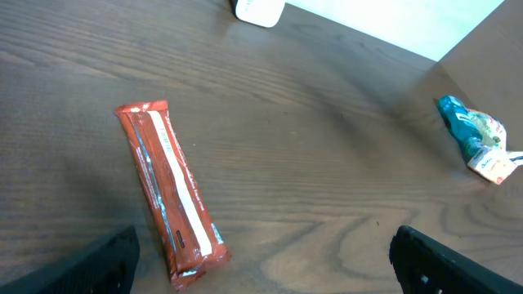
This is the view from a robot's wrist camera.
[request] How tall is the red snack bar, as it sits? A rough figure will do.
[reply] 2 cm.
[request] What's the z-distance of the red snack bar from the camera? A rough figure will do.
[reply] 21 cm.
